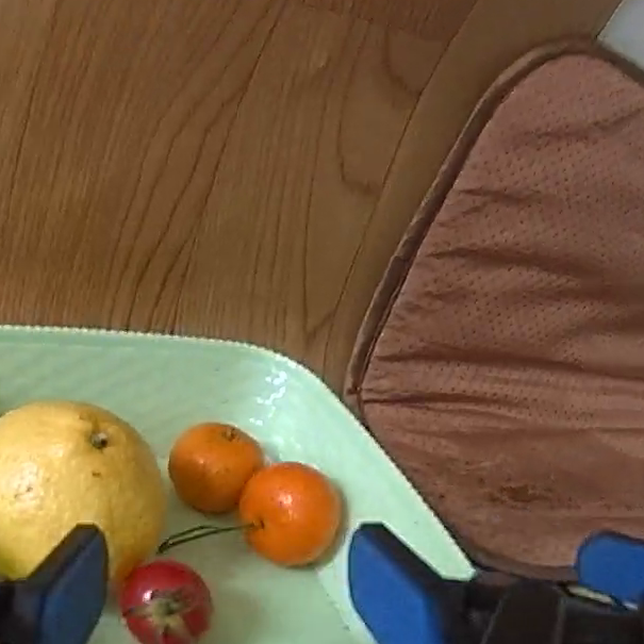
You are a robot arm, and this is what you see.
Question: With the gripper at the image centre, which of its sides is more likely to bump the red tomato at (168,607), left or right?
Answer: left

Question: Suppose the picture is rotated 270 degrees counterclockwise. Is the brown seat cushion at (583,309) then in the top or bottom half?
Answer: bottom

